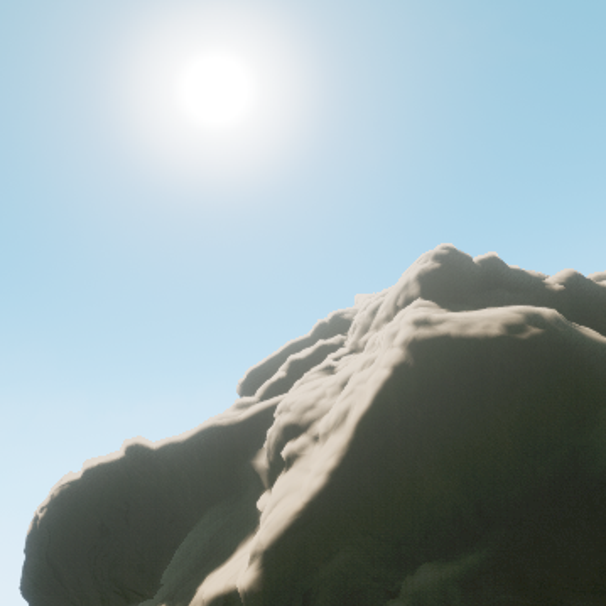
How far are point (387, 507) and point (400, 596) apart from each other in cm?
503

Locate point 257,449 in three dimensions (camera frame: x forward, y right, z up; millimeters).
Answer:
(38537, -3433, -10525)

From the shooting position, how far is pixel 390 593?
23.5 meters

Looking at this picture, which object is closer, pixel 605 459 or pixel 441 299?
pixel 605 459

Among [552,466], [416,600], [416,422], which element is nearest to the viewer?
[416,600]

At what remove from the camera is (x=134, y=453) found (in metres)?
43.2

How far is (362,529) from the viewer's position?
26.3m

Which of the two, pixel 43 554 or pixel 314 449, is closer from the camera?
pixel 314 449

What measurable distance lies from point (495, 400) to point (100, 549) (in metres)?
31.7

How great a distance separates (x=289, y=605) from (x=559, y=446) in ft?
47.7

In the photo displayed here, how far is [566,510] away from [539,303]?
22398 millimetres

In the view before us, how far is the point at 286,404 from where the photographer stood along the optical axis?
1529 inches

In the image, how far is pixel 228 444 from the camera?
40.9m

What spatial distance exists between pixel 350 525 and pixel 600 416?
13.4m

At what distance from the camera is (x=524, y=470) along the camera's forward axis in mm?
26927

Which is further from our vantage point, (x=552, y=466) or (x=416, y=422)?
(x=416, y=422)

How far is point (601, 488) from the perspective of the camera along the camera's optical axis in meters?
27.0

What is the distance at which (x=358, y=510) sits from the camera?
27262mm

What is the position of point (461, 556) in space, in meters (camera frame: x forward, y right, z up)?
(24.94, 6.76, -11.15)

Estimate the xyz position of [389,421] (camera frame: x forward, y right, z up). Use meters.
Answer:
(29.92, 4.44, -6.43)

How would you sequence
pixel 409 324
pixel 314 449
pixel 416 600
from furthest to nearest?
pixel 409 324, pixel 314 449, pixel 416 600

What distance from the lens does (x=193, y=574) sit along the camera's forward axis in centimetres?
3093

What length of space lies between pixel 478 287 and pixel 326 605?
32.1 metres
